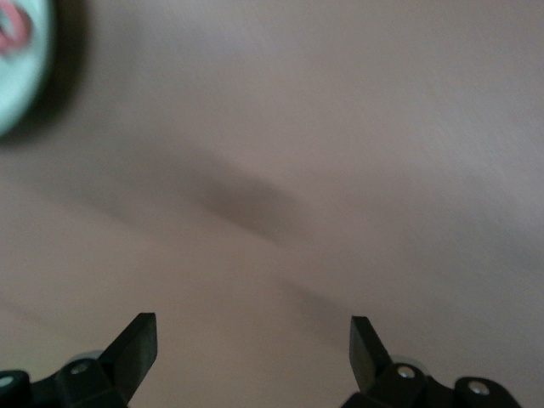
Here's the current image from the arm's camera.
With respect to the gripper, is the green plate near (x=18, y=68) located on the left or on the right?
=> left
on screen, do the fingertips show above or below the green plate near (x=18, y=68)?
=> Below.
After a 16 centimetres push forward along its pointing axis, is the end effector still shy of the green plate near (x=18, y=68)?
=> No.
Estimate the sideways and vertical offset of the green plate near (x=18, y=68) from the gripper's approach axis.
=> 16.5 centimetres to the left / 15.1 centimetres up.
